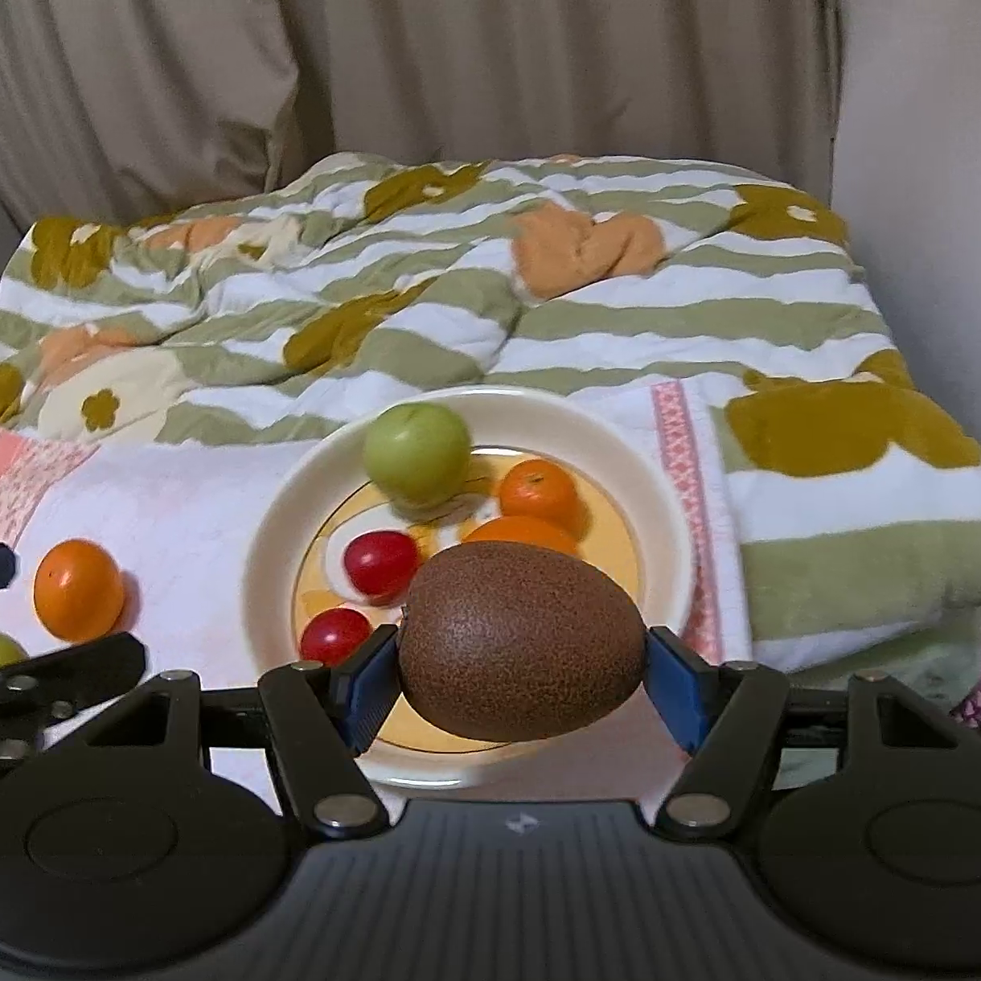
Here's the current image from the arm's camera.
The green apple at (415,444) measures 5 cm across.
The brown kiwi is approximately 5 cm in width.
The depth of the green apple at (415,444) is 27 cm.
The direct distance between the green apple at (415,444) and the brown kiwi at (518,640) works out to 17 cm.
